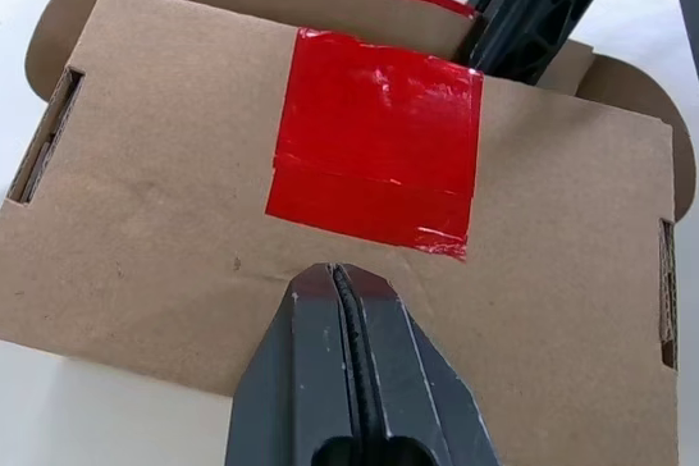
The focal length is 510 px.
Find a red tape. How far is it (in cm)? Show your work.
Position in the image: (377, 142)
Edges: (280, 121), (475, 162)
Apparent size = √((475 - 280)² + (162 - 121)²) = 199 px
Physical size ≈ 4.5 cm
Depth = focal length · physical size / apparent size = 510 · 4.5 / 199 = 11.5 cm
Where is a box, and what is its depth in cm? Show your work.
Position in the image: (136, 255)
Edges: (28, 149), (673, 317)
Apparent size = √((673 - 28)² + (317 - 149)²) = 667 px
Physical size ≈ 14.2 cm
Depth = focal length · physical size / apparent size = 510 · 14.2 / 667 = 10.9 cm
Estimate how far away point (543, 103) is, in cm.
12.1
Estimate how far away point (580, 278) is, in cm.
10.5
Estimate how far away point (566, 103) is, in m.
0.12
